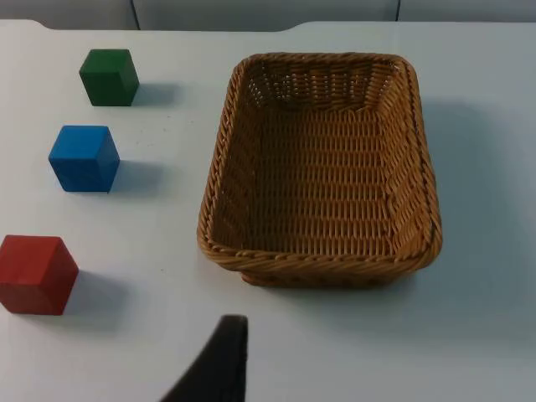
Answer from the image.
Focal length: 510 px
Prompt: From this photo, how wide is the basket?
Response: Approx. 0.197 meters

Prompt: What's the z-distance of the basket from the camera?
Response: Approx. 0.537 meters

